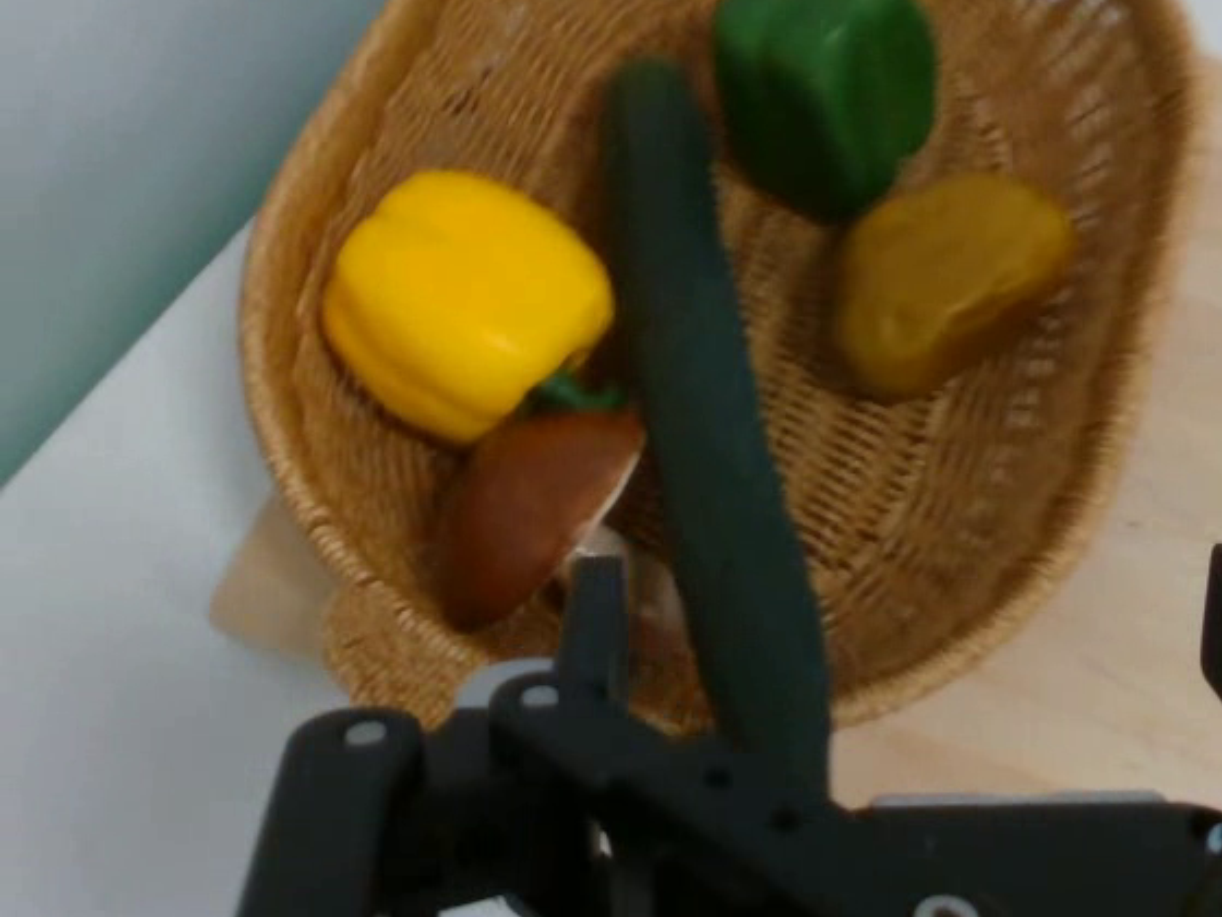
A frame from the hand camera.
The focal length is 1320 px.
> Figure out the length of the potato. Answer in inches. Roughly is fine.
3
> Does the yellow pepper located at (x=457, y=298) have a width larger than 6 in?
nope
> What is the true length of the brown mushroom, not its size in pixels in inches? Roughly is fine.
3
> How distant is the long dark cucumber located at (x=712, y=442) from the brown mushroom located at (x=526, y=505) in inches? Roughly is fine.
2
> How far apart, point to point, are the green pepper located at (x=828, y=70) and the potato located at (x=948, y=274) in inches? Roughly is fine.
3
